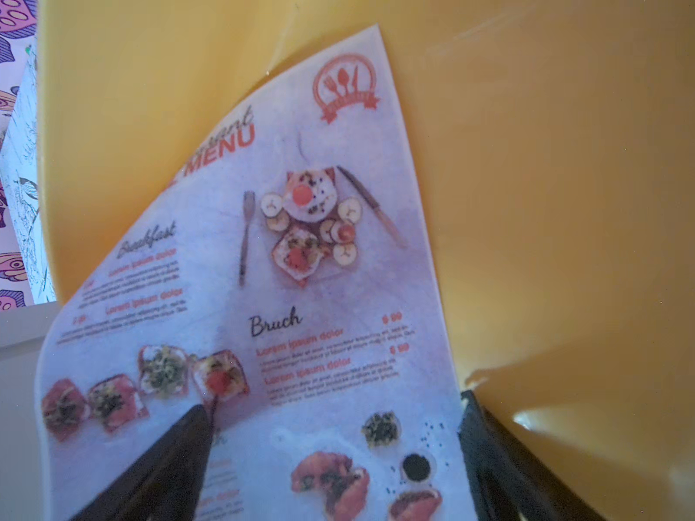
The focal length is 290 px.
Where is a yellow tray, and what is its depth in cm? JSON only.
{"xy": [580, 113], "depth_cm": 6.9}
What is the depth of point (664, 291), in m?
0.066
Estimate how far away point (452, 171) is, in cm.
8.7
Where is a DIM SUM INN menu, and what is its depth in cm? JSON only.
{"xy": [261, 299], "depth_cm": 9.3}
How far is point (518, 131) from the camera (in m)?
0.076
